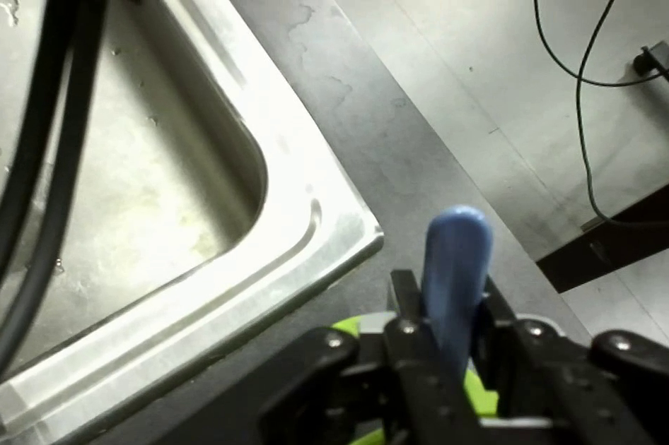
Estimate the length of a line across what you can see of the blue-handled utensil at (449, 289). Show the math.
Physical span: about 1.7 cm
Edge pixels: (422, 286), (482, 294)
Apparent span = sqrt((482 - 422)^2 + (294 - 286)^2) = 61 px
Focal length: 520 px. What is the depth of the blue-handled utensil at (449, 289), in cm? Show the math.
Distance from the camera = focal length * physical span / apparent span = 520 * 1.7 / 61 = 14.5 cm
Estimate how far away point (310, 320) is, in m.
0.267
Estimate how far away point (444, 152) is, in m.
0.300
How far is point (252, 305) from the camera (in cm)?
26.1
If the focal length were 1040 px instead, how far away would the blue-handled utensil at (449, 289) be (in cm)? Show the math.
Distance from the camera = focal length * physical span / apparent span = 1040 * 1.7 / 61 = 29.0 cm
